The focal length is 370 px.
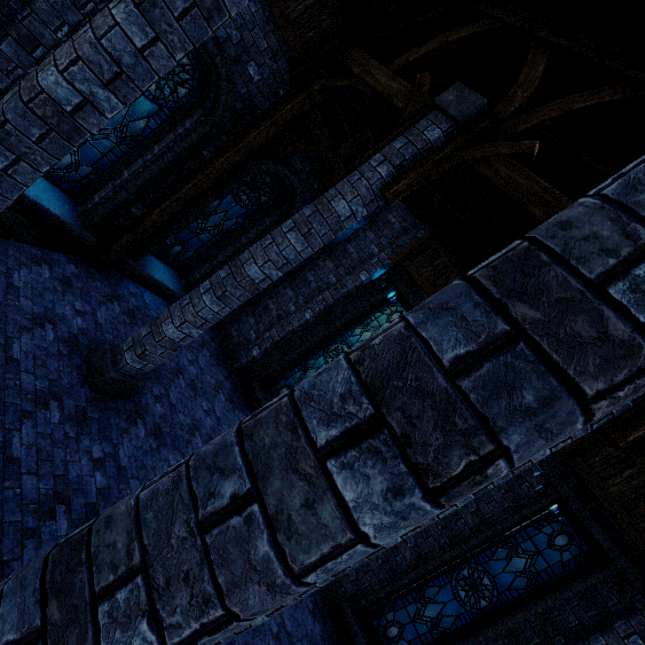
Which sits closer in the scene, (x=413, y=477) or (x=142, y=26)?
(x=413, y=477)

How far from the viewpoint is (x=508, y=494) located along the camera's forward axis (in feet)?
24.2

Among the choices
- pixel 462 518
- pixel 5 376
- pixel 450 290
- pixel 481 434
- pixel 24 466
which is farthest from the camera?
pixel 462 518

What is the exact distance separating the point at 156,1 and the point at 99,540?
12.4ft

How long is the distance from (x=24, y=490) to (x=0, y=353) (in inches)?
76.4

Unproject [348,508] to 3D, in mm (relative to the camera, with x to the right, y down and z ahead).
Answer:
(66, 468, 906)

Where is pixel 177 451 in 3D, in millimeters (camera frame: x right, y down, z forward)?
(-2711, 2423, 6739)

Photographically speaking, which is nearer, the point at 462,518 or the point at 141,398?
the point at 141,398

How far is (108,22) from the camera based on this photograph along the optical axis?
9.89ft

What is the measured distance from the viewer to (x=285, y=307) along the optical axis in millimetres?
11254

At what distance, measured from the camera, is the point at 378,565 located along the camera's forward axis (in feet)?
25.4

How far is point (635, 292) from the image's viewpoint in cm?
86

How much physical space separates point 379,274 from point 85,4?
7.93m

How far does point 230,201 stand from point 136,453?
20.3 ft

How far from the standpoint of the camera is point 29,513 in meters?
4.00

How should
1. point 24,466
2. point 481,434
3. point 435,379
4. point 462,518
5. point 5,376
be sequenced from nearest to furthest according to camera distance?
1. point 481,434
2. point 435,379
3. point 24,466
4. point 5,376
5. point 462,518

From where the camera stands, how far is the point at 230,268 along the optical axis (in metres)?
5.78

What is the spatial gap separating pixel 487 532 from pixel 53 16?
11.2 metres

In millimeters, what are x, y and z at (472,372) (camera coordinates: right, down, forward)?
(380, 130, 925)

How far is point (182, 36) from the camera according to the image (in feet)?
10.6

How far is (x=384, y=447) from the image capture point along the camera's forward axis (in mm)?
930

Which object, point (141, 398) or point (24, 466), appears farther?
point (141, 398)

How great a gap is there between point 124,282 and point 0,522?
6.10 m
